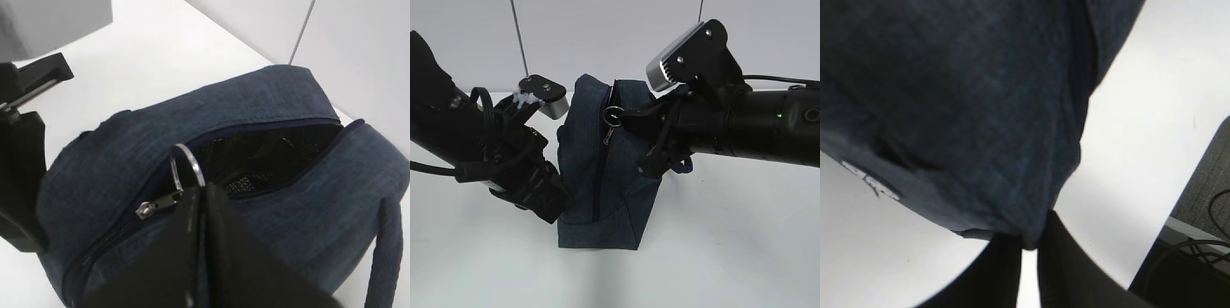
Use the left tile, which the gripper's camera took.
Along the camera's viewing axis, the spot at pixel (161, 89) is 523 mm out.
When the spot at pixel (225, 120) and the spot at pixel (401, 84) are compared by distance to the camera, the closer is the spot at pixel (225, 120).
The camera sees the spot at pixel (237, 45) at a depth of 644 mm.
By my estimate, the spot at pixel (171, 278) is 65 mm from the camera.
The spot at pixel (237, 45) and the spot at pixel (8, 262) are 526 mm apart.
